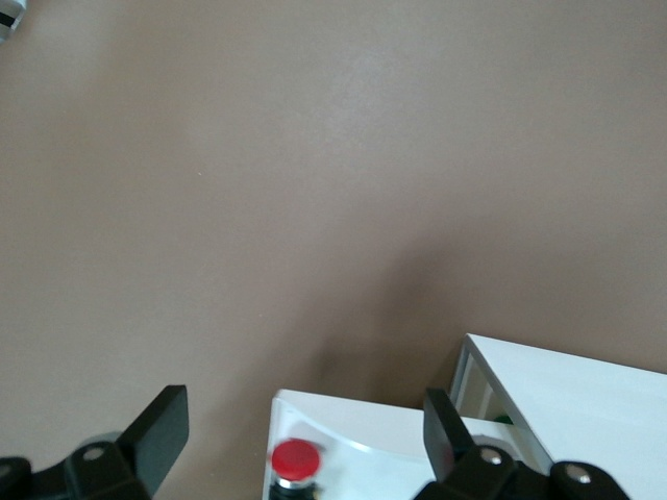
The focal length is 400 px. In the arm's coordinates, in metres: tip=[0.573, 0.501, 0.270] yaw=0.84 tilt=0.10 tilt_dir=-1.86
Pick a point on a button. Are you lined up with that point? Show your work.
Button: pixel (294, 458)
Spot straight below the gripper: (346, 267)
Offset right in the image ≈ -0.030 m
Offset up in the image ≈ -0.114 m
Image right, in the arm's axes = (cos(yaw), sin(yaw)) = (cos(0.84), sin(0.84)) = (0.667, 0.745)
Image up, in the arm's axes = (-sin(yaw), cos(yaw)) = (-0.745, 0.667)
Move = offset right × image right + offset up × image up = -0.030 × (0.667, 0.745) + (-0.114) × (-0.745, 0.667) = (0.065, -0.098) m
Target = tip + move = (0.573, 0.501) + (0.065, -0.098) = (0.638, 0.403) m
Length of the move = √(0.065² + (-0.098)²) = 0.118 m
Lined up (within 0.02 m)? 0.118 ≥ 0.02, so no
